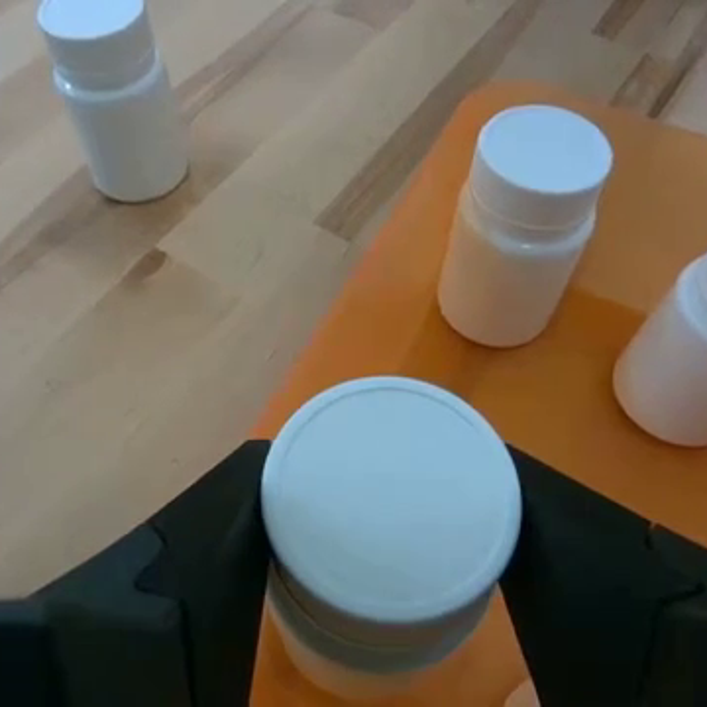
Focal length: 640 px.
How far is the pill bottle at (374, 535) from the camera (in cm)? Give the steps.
Physical span ≈ 3.3 cm
Opposite edges: (269, 541), (518, 529)
Apparent span = sqrt((518 - 269)^2 + (541 - 529)^2) = 249 px
Distance = focal length * physical span / apparent span = 640 * 3.3 / 249 = 8.5 cm
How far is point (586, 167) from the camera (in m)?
0.167
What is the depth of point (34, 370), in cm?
22.1
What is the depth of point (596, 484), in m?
0.198
